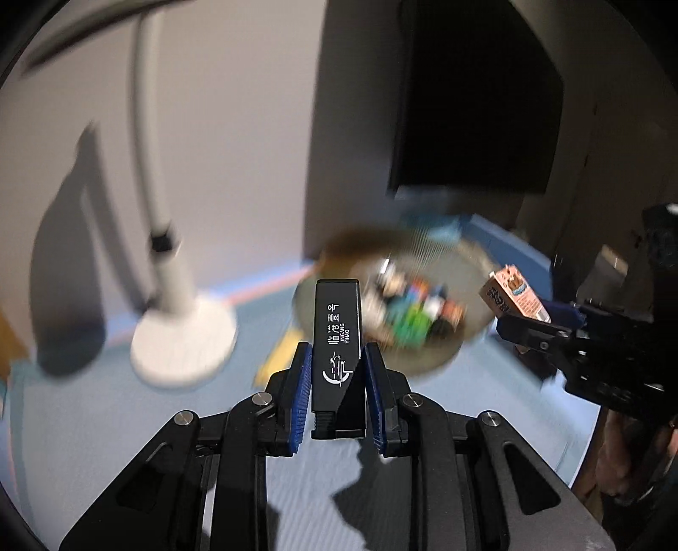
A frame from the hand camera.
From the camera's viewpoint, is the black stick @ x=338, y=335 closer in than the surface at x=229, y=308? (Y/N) Y
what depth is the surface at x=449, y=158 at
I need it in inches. 14.9 in
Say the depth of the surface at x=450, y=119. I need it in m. 0.326 m
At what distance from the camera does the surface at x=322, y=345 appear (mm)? 117 mm
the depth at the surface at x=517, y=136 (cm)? 45.0 cm
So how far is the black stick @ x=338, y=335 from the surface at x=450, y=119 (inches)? 15.6 in
